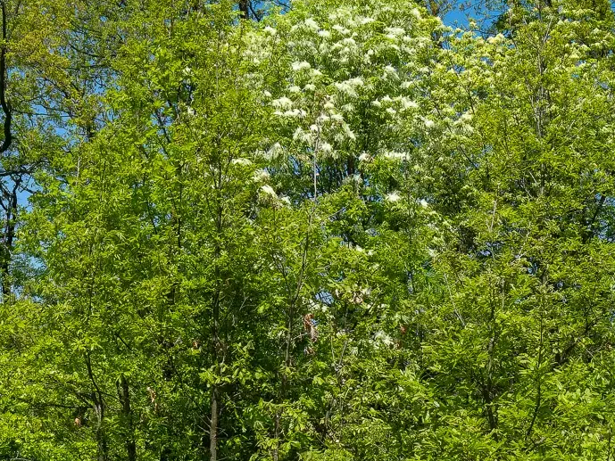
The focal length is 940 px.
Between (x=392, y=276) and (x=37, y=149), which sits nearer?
(x=392, y=276)

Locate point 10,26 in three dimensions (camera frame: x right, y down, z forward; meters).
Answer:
(-6.51, -4.47, 19.70)

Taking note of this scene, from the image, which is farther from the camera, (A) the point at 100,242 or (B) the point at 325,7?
(B) the point at 325,7

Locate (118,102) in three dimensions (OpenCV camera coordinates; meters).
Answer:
(-2.98, -2.00, 14.38)

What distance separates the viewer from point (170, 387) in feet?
43.8

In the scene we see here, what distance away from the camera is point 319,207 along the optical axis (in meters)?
13.5

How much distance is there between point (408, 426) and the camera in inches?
432

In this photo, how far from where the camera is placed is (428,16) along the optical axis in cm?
2276

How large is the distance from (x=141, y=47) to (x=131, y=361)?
5.25 meters

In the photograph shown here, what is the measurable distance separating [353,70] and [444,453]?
12412 millimetres

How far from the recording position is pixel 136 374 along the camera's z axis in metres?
12.5

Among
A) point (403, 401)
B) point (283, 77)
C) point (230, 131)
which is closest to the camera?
point (403, 401)

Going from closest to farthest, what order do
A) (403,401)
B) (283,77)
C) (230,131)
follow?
(403,401), (230,131), (283,77)

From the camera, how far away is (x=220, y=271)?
43.0ft

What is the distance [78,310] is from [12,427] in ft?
11.5

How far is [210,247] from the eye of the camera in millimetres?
13005

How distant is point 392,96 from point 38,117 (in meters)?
8.20

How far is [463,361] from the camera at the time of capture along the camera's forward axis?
9.78m

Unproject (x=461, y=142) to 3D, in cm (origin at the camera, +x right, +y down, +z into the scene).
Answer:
(282, -168, 1804)

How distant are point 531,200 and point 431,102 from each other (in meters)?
7.53

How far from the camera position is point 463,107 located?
20997 mm

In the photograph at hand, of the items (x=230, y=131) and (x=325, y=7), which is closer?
(x=230, y=131)

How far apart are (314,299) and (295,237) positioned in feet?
3.70
